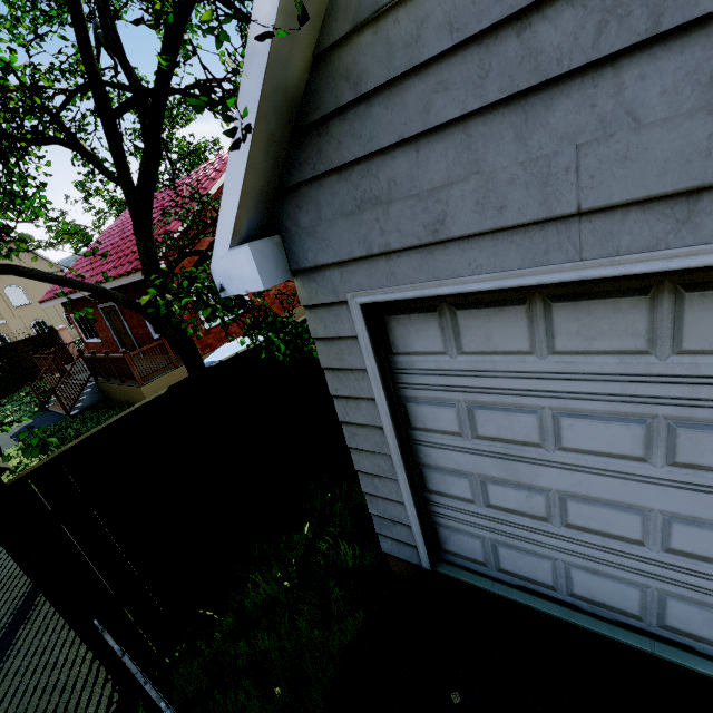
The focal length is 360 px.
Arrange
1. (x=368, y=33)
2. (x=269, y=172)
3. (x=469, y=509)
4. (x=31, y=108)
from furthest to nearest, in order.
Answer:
(x=31, y=108) > (x=469, y=509) > (x=269, y=172) > (x=368, y=33)

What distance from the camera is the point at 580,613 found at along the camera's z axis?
2555 millimetres

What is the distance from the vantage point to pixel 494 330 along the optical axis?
6.63 ft

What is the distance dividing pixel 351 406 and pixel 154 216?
1344cm

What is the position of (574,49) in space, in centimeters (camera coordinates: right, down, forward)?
(78, -110, 128)

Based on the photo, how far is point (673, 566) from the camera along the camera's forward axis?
2053mm

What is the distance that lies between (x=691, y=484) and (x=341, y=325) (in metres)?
2.10

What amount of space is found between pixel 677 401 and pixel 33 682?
628 cm

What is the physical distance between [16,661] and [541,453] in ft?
20.0

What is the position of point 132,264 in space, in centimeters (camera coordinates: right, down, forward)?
(-645, -264, 1024)

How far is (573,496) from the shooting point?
2.21m

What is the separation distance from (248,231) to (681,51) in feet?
7.02

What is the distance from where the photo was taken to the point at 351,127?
72.7 inches

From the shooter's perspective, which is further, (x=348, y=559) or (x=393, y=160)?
(x=348, y=559)

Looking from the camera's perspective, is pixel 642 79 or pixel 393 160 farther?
pixel 393 160

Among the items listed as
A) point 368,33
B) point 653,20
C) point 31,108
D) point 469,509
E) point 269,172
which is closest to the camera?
point 653,20

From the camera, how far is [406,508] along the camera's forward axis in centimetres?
297

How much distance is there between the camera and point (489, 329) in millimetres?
2031

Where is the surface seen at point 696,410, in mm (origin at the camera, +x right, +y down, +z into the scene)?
(1582, 251, 1657)

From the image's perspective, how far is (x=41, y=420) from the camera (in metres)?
12.2

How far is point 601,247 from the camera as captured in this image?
1.48 meters

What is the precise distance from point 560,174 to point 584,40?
1.38 feet

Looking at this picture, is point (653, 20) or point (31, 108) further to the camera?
point (31, 108)
